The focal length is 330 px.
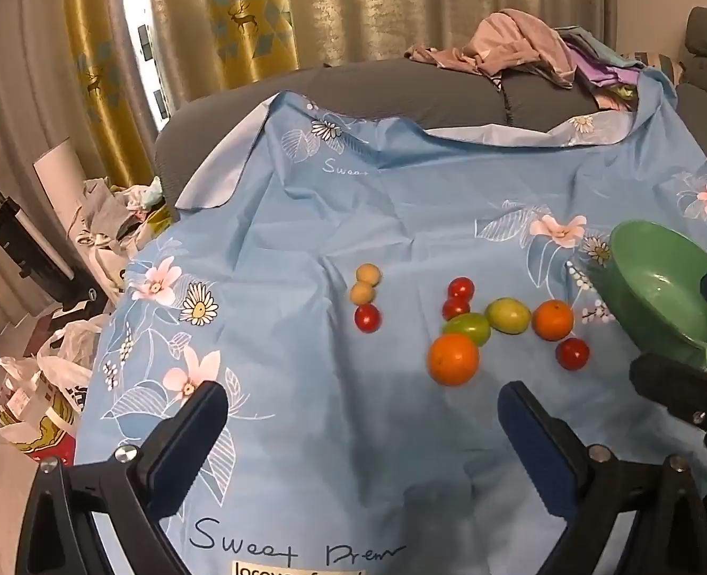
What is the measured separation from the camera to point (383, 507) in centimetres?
19.7

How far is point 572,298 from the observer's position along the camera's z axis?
0.30 meters

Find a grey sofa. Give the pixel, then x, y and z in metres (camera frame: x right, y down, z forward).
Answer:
[419,88], at (0.130, -0.405, 0.564)

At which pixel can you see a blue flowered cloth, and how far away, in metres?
[366,200], 0.454 metres

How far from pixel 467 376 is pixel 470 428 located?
0.04m

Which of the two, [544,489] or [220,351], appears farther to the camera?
[220,351]

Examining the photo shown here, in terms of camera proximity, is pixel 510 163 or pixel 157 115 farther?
pixel 157 115

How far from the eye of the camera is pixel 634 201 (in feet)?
1.48

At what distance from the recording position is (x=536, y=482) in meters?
0.07

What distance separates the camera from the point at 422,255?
38.5cm

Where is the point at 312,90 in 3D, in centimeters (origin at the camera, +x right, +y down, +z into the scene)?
(-8.2, -38.4, 54.9)

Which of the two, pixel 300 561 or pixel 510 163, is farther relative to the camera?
pixel 510 163

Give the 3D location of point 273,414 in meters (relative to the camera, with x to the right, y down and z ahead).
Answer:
(-0.073, 0.113, 0.271)

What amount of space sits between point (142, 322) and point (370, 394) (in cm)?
29.9

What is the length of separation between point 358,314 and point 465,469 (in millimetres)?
179

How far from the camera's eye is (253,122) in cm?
53.0

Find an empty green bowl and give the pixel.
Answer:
(673, 285)

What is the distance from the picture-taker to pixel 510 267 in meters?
0.36

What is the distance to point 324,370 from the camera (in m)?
0.27

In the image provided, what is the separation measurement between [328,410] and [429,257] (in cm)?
22.0
